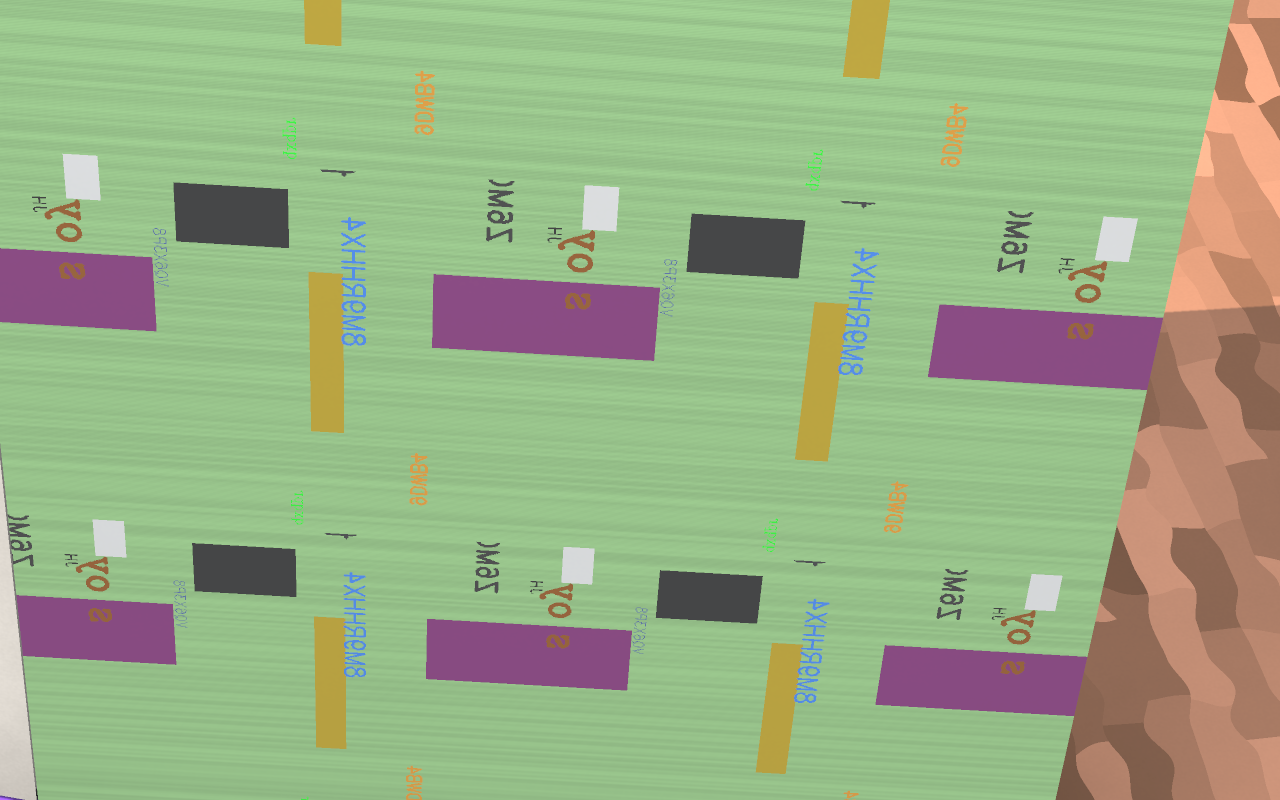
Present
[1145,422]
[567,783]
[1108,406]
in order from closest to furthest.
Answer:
1. [1108,406]
2. [567,783]
3. [1145,422]

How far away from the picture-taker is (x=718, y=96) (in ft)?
1.739

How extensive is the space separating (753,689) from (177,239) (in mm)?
149

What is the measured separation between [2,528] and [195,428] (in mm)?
68

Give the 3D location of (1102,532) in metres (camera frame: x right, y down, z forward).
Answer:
(0.084, 0.024, 0.596)

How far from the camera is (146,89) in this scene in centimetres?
53.2

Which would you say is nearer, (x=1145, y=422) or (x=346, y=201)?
(x=346, y=201)

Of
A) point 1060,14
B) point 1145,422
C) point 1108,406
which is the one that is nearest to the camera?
point 1060,14

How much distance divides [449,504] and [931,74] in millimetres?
128

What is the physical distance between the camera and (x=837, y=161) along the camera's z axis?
539mm

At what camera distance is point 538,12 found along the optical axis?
1.704ft

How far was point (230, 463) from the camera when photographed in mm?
590

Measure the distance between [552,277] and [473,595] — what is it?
0.264 feet

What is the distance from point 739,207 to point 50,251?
11.6 cm

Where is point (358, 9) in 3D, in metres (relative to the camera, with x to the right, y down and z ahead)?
(-0.044, -0.062, 0.520)

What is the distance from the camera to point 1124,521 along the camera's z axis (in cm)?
77.0

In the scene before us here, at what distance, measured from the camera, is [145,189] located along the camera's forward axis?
0.546 metres

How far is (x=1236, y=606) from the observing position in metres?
0.752

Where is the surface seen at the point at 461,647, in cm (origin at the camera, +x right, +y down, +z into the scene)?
(-3.4, 4.7, 62.2)

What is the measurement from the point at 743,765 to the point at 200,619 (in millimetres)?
110

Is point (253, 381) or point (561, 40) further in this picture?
point (253, 381)

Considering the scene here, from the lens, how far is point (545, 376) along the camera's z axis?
0.573m
